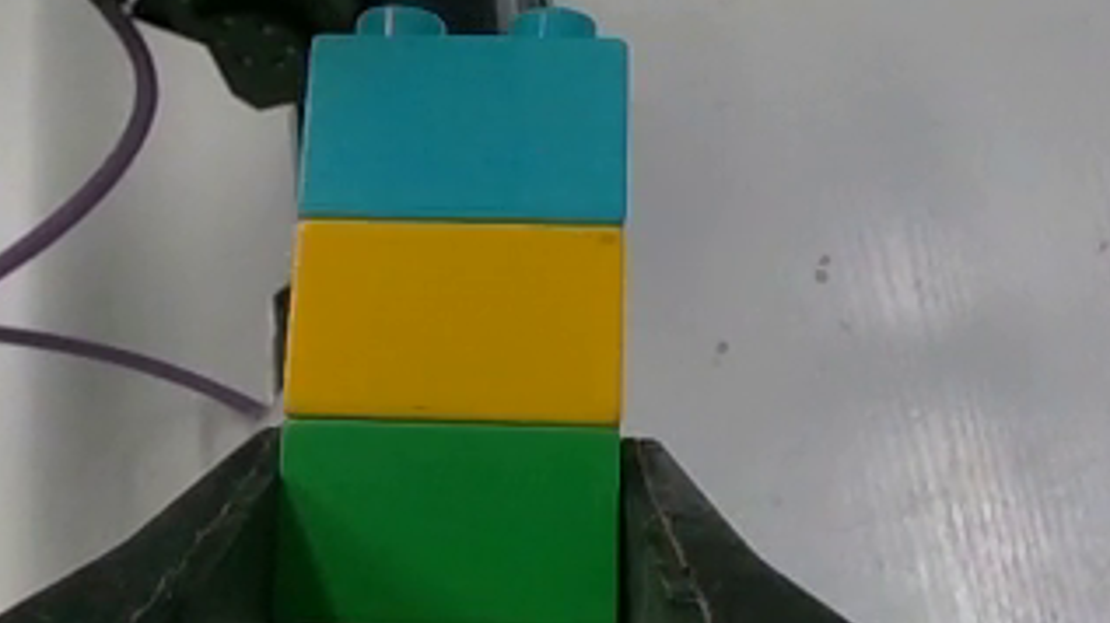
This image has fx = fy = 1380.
The yellow brick at pixel x=421, y=320 wider than 4 centimetres? (yes/no) No
In the image, is the green lego at pixel x=421, y=523 down or up with respect to the yellow brick at pixel x=421, y=320? down
